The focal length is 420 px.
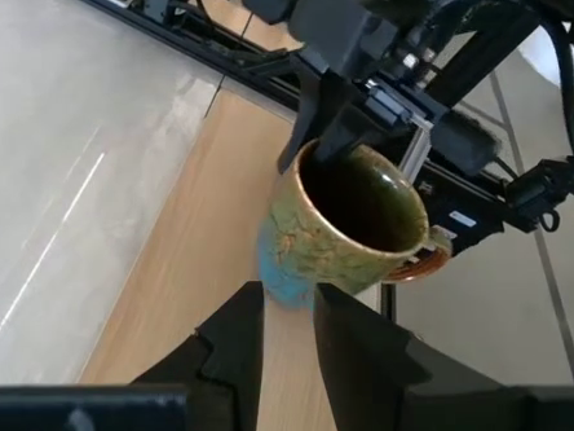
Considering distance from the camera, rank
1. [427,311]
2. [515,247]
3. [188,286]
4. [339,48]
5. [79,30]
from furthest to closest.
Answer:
1. [515,247]
2. [427,311]
3. [79,30]
4. [188,286]
5. [339,48]

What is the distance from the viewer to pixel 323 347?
0.302 feet

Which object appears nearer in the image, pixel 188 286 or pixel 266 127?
pixel 188 286

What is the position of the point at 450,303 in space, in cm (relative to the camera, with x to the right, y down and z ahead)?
(69.0, 37.5, 182.8)

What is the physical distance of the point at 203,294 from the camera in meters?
0.360

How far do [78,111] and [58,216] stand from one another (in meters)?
0.139

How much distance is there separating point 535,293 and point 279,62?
2.112m

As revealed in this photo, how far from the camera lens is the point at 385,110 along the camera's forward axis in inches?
10.60

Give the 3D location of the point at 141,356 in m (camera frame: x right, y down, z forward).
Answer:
(-0.111, 0.107, 0.307)

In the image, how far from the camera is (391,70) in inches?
10.08

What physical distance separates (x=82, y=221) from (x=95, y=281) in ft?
0.206

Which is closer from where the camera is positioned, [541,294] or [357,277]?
[357,277]

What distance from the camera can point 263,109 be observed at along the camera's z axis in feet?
1.774

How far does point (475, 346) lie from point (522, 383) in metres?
0.246

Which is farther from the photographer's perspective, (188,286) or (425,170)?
(425,170)

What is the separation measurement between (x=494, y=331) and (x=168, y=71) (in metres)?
1.807

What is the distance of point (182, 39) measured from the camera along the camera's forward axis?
55.5 cm

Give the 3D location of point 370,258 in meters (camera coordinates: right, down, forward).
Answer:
(0.051, 0.027, 0.263)

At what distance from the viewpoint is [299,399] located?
0.351m

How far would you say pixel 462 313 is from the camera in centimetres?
182.2

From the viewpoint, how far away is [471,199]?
2.135ft

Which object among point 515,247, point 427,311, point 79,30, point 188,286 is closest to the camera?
point 188,286

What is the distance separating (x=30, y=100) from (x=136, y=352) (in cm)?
30.4
